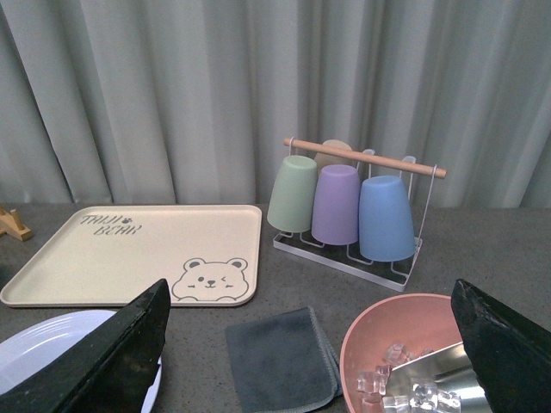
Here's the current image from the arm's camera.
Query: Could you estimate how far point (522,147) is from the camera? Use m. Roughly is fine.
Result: Around 0.67 metres.
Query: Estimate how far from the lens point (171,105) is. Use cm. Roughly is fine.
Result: Around 66 centimetres.
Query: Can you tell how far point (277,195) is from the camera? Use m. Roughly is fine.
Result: Around 0.55 metres.
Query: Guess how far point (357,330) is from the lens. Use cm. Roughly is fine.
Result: Around 35 centimetres.
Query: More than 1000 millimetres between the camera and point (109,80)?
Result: No.
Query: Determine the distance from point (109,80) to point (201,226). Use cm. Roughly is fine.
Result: Around 31 centimetres.
